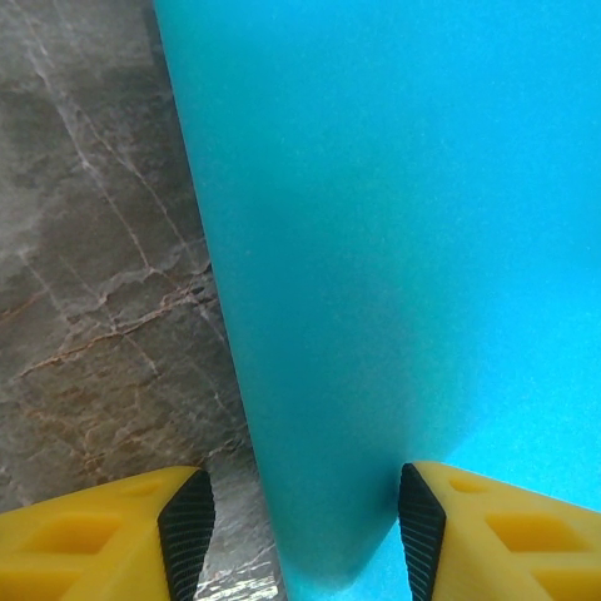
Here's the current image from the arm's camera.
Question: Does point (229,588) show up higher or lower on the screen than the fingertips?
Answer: In the frame, point (229,588) appears lower than the fingertips.

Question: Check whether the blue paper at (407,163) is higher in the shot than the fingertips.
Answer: Yes.

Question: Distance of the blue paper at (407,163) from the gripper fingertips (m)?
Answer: The gap from the gripper tips to the blue paper at (407,163) is around 0.062 m.

